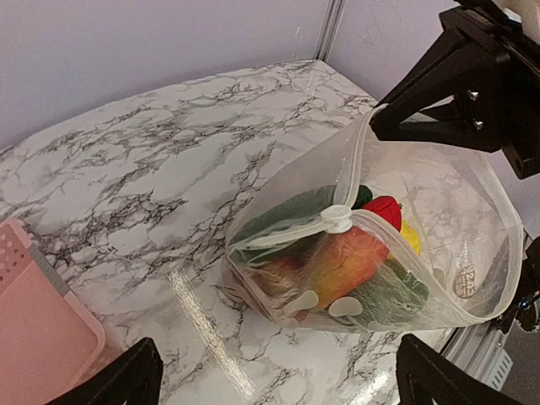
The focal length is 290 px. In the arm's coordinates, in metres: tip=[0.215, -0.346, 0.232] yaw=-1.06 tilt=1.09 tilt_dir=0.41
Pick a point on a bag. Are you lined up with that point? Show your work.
Bag: at (372, 235)
Spot straight below the gripper: (240, 380)
Error right in the picture ~ 0.054 m
Error up in the picture ~ 0.062 m
Picture right, in the arm's axes = (cos(yaw), sin(yaw)) = (cos(-1.06), sin(-1.06)) = (0.489, -0.872)
Picture up, in the arm's axes = (-sin(yaw), cos(yaw)) = (0.872, 0.489)
Move = error right * picture right + error up * picture up = 0.054 * (0.489, -0.872) + 0.062 * (0.872, 0.489) = (0.080, -0.017) m
New position = tip + move = (0.215, -0.346) + (0.080, -0.017) = (0.295, -0.363) m
Length of the move = sqrt(0.080**2 + (-0.017)**2) = 0.082 m
Lined up (within 0.02 m)? 0.082 >= 0.02, so no
